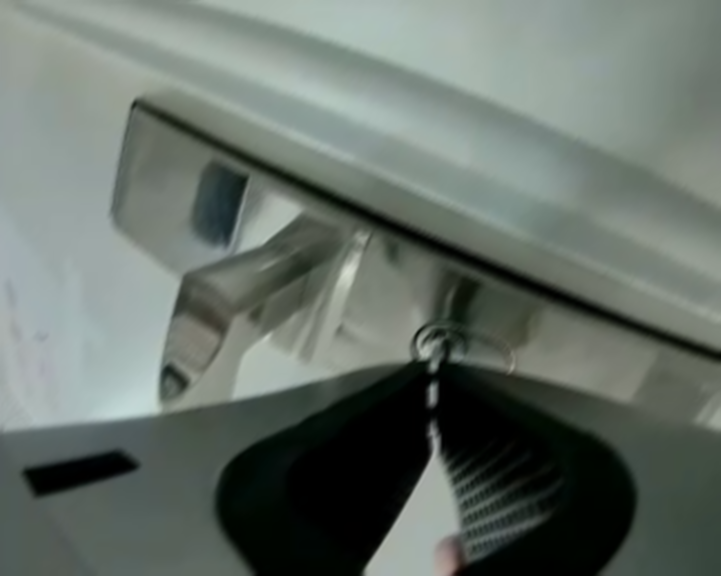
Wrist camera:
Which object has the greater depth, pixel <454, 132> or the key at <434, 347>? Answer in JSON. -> {"result": "key at <434, 347>"}
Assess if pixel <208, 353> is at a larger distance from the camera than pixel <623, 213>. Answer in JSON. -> {"result": true}
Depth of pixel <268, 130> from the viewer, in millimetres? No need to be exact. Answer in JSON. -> {"result_mm": 136}
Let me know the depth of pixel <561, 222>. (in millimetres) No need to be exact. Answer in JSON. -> {"result_mm": 85}
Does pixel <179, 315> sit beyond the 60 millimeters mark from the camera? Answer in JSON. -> {"result": true}
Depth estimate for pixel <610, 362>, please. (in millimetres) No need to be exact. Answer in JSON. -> {"result_mm": 115}
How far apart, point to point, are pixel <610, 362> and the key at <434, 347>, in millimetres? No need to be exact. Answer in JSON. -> {"result_mm": 73}
